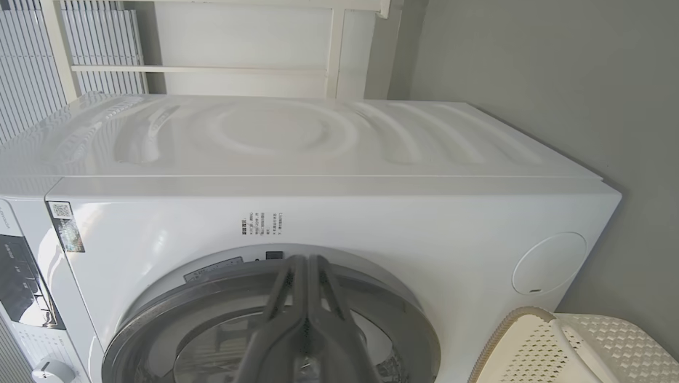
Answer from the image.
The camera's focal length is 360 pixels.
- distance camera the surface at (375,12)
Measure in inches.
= 49.2
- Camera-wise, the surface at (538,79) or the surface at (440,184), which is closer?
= surface at (440,184)
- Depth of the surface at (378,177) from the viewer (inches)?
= 18.4
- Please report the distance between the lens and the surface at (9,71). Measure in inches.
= 44.4
